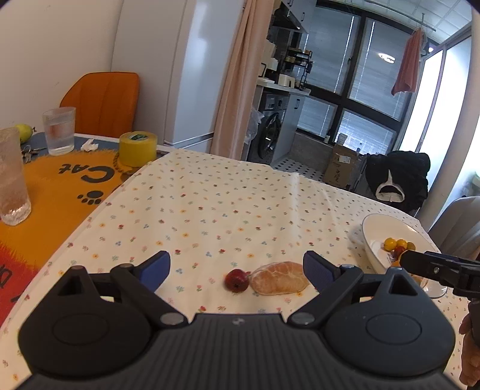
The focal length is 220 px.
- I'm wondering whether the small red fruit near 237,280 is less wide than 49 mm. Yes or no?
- Yes.
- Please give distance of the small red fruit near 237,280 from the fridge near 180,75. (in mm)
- 827 mm.
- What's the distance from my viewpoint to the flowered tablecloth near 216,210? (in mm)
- 337 mm.
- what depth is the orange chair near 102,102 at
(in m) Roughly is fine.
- 0.83 m.
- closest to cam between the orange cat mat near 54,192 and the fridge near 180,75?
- The orange cat mat.
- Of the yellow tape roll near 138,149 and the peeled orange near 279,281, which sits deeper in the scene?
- The yellow tape roll.
